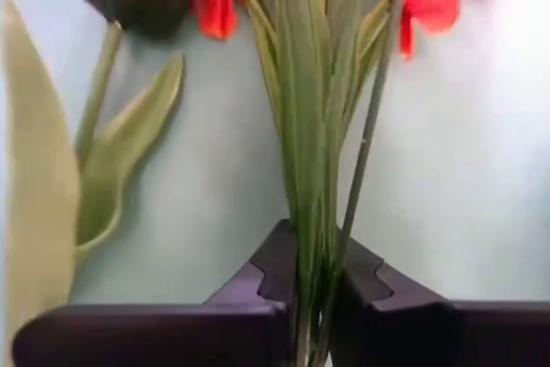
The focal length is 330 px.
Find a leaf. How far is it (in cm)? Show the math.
Location: (123, 142)
Opposite edges: (94, 140), (137, 161)
Size in the image = sqrt((137 - 94)**2 + (161 - 140)**2) = 48 px
True size ~ 1.6 cm
Depth = focal length * true size / size in the image = 330 * 1.6 / 48 = 11.0 cm
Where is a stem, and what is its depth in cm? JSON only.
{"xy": [114, 31], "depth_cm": 11.8}
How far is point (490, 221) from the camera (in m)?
0.12
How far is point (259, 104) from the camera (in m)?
0.12
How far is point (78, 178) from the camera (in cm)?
10.9
